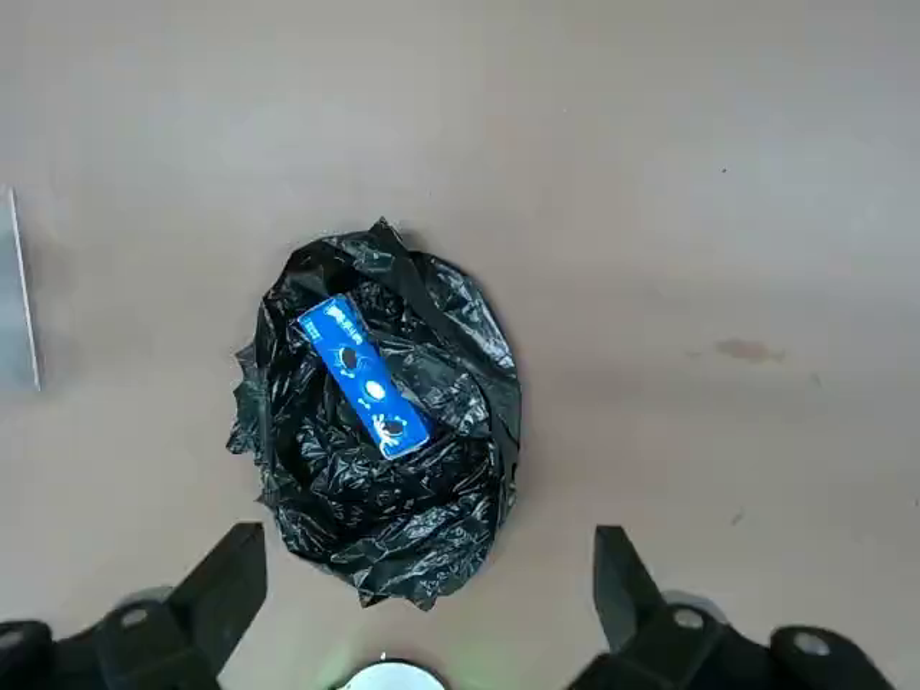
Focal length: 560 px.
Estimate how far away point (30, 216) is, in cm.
60.5
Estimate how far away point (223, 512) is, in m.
0.684
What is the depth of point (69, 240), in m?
0.610
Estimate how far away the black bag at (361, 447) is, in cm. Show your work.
Actual size ≈ 36.4 cm
Edges: (294, 554), (471, 276)
Size in the image = sqrt((471 - 294)^2 + (554 - 276)^2) = 330 px
Distance from the camera = focal length * actual size / size in the image = 560 * 36.4 / 330 = 61.8 cm
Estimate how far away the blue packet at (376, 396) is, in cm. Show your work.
Actual size ≈ 17.7 cm
Edges: (319, 305), (411, 451)
Size in the image = sqrt((411 - 319)^2 + (451 - 305)^2) = 173 px
Distance from the camera = focal length * actual size / size in the image = 560 * 17.7 / 173 = 57.3 cm
